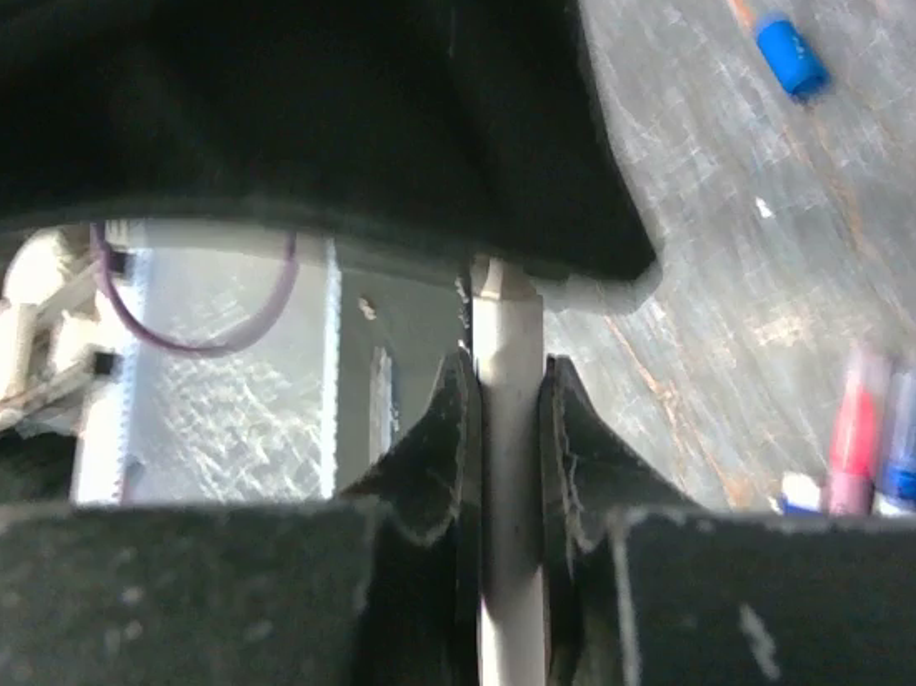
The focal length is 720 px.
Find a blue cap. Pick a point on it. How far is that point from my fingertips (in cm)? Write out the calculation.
Where the fingertips would meet: pixel (518, 370), depth ≈ 15.0 cm
Blue cap: pixel (790, 59), depth ≈ 26.5 cm
Forward = object depth − fingertip depth = 26.5 − 15.0 = 11.5 cm
Right of the fingertips ≈ 9.9 cm
Down from the fingertips ≈ -10.2 cm
Total distance = √(forward² + right² + down²) = √(11.5² + 9.9² + (-10.2)²) = 18.3 cm
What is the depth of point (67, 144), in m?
0.065
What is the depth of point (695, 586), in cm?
3.2
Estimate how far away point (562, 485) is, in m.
0.083
